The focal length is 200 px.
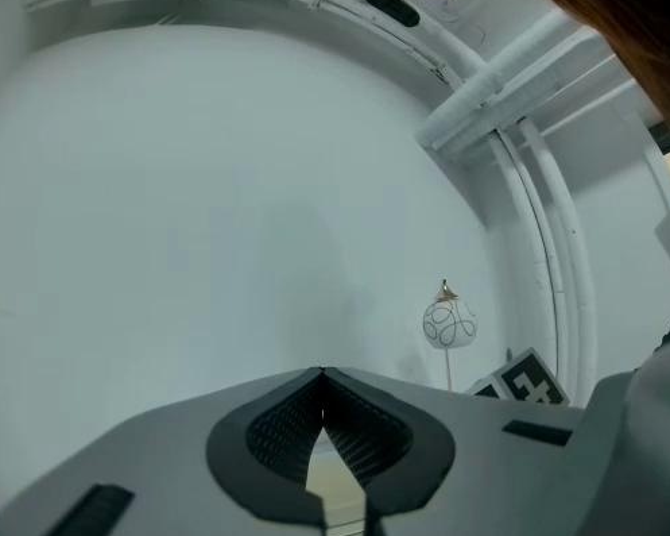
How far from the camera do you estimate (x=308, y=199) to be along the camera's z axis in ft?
1.94

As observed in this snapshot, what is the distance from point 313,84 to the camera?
0.76 meters

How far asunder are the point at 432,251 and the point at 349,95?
33.92 inches

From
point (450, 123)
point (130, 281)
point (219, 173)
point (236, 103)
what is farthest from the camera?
point (450, 123)

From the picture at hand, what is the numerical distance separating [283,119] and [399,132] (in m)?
0.64

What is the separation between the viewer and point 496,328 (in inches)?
38.10

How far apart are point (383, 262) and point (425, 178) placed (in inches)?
22.58

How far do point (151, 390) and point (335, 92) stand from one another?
4.222ft

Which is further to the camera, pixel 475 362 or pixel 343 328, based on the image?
pixel 475 362

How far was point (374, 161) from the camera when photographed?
77.6cm

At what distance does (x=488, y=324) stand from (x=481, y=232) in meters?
0.54

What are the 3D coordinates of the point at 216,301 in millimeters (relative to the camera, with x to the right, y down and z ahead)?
(-271, 78, 418)

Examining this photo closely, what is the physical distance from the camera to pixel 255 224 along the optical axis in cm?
50.1

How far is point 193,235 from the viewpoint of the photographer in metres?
0.42

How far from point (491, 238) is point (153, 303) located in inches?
64.72

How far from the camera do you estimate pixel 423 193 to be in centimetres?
88.4

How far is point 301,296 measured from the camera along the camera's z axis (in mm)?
514

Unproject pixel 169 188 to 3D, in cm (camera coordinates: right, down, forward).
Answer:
(-42.5, -21.1, 41.2)

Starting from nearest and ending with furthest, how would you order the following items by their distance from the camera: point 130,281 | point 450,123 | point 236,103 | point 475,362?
point 130,281 < point 236,103 < point 475,362 < point 450,123

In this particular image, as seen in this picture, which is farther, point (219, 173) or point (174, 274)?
point (219, 173)

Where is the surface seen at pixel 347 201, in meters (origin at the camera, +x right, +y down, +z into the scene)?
(0.042, -0.219, 0.657)

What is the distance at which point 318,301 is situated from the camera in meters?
0.53

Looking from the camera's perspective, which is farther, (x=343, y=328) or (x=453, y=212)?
(x=453, y=212)
